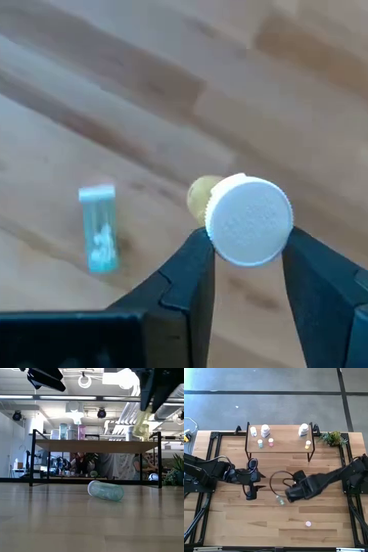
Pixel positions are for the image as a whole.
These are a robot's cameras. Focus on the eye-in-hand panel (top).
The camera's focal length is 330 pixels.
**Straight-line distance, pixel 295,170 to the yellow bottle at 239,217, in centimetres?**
It's about 18.3 cm.

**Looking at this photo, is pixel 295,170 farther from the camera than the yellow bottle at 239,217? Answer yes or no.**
yes

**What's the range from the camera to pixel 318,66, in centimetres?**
It's about 26.5 cm away.

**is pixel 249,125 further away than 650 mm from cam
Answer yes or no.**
no

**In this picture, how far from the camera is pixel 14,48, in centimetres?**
Its depth is about 29.2 cm.

